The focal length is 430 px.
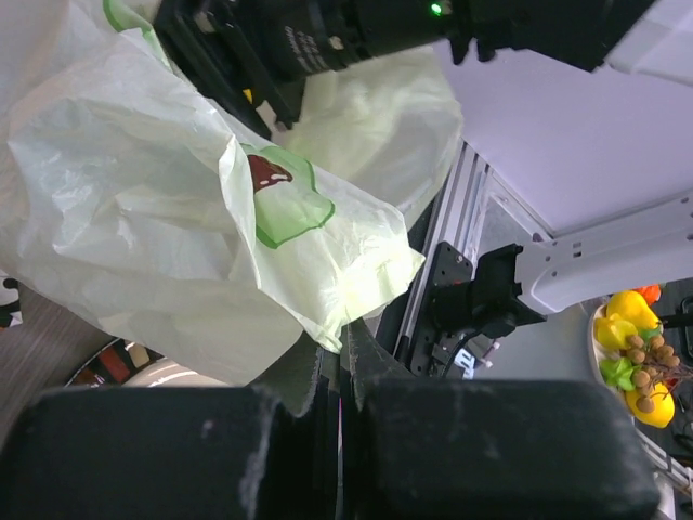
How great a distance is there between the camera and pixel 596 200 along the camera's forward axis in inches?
28.62

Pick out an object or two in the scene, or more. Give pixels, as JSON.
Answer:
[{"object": "pale green film", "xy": [162, 217]}]

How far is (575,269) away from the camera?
38.2cm

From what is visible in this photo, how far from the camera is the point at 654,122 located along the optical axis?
585 millimetres

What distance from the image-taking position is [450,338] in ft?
1.79

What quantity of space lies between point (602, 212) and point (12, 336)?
2.723ft

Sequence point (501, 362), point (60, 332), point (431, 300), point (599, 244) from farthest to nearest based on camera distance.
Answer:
point (501, 362)
point (431, 300)
point (599, 244)
point (60, 332)

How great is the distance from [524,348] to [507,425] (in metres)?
0.69

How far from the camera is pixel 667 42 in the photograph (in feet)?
0.61

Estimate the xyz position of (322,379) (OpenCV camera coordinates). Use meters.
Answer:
(-0.005, 0.023, 0.084)

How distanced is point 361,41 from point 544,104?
19.65 inches

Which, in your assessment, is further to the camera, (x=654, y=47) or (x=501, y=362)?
(x=501, y=362)

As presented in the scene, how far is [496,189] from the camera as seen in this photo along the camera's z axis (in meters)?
0.73

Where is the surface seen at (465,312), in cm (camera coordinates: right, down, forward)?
(13.8, 5.9, 49.9)

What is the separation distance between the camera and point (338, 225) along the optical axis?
5.19 inches

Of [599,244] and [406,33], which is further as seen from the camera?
[599,244]

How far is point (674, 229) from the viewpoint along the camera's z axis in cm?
32.3
